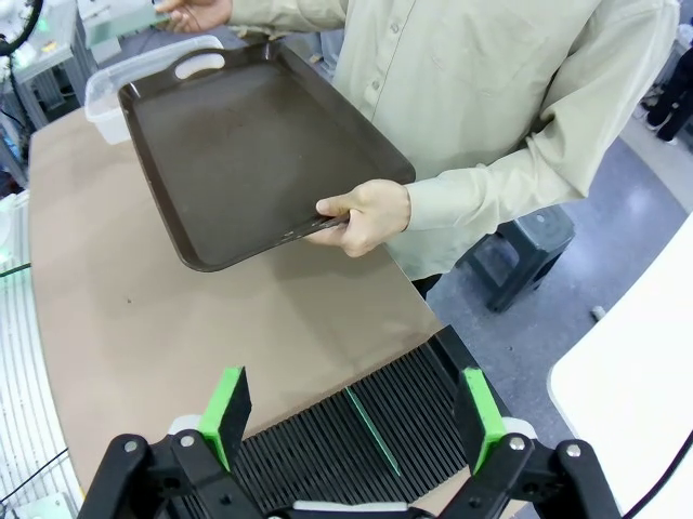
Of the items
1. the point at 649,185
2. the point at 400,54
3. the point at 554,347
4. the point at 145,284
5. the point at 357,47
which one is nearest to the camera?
the point at 400,54

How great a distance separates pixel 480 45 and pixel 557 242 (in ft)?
3.668

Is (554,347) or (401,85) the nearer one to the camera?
(401,85)

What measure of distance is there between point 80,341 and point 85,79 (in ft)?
5.830

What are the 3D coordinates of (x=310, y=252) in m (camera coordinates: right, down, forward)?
(-0.058, -0.026, 0.618)

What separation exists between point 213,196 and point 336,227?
15.2cm

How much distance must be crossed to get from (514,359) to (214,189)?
54.53 inches

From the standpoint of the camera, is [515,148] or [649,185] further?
[649,185]

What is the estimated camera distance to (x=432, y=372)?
52.0 cm

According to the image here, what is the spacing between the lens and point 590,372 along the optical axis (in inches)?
21.80

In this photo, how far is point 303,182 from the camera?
46.6 centimetres

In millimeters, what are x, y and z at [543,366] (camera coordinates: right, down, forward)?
(811, 404, 1431)

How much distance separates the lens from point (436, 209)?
1.359 ft

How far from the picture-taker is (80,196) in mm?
642

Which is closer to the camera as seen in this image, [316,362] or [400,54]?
[400,54]

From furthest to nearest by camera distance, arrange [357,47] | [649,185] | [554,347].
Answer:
[649,185] > [554,347] > [357,47]

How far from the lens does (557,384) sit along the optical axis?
21.49 inches

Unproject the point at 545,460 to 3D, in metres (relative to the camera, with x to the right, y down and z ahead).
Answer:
(0.059, 0.057, 0.095)

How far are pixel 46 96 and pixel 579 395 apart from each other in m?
2.731

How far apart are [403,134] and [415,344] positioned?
0.998ft

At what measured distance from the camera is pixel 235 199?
436 mm

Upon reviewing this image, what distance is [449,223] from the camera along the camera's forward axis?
42.9 centimetres

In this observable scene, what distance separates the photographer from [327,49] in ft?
6.750
